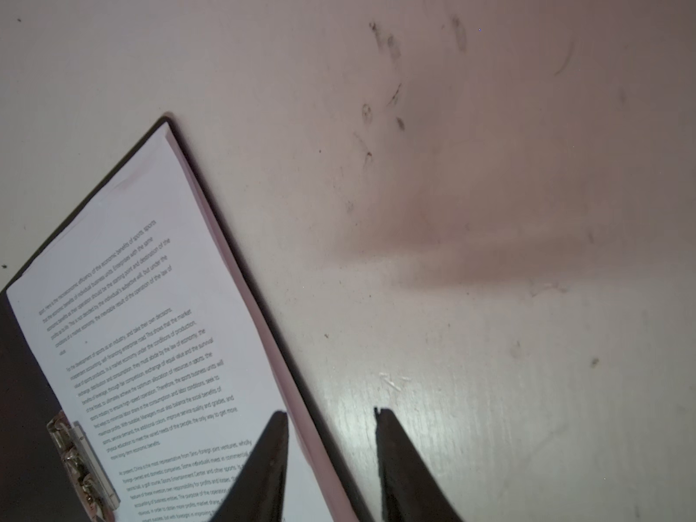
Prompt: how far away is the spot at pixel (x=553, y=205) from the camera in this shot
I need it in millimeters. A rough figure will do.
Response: 112

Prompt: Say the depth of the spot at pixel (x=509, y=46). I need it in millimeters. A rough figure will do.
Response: 107

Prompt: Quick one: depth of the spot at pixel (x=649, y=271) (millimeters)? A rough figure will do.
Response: 108

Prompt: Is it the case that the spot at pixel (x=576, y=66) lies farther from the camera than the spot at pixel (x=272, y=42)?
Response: no

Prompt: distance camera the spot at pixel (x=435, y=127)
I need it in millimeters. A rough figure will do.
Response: 118

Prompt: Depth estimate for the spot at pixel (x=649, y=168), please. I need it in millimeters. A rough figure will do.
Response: 103

